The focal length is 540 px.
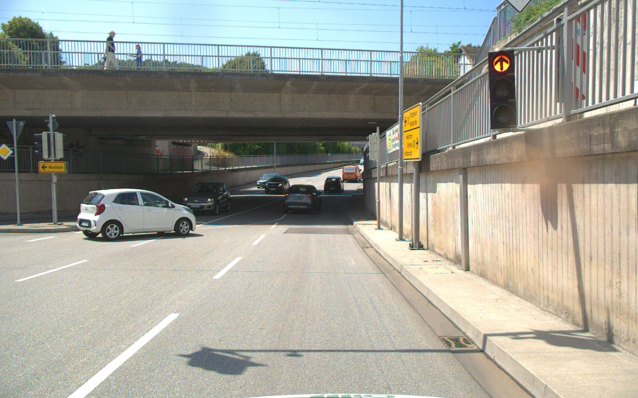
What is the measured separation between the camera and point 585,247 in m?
5.56

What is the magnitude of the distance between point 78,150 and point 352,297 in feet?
105

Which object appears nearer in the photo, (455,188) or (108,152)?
(455,188)

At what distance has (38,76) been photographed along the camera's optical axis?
22.9 metres

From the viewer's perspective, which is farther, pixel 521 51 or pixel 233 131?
pixel 233 131

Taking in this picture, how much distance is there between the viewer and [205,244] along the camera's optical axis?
15.5 metres

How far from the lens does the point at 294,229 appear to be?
21.1m

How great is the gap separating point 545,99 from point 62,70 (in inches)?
1005

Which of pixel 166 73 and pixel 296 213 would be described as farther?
pixel 296 213

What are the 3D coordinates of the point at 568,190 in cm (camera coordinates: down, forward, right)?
(-6, 587, 267)

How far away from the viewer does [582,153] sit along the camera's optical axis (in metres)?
5.27

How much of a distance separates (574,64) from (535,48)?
48 cm

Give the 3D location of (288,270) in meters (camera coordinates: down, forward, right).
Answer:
(1.43, 10.70, -0.71)

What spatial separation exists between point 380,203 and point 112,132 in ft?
73.3

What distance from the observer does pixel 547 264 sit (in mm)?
6482

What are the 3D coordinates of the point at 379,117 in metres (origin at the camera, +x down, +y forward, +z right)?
(-3.99, 28.59, 2.93)

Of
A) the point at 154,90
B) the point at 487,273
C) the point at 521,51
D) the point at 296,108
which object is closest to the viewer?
the point at 521,51

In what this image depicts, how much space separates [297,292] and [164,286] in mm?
2211

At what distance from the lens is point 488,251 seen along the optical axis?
28.5ft

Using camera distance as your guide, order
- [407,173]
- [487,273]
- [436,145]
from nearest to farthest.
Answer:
[487,273] → [436,145] → [407,173]

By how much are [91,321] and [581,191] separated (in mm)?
5728

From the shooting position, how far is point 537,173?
6.63 m

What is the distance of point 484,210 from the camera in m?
8.82
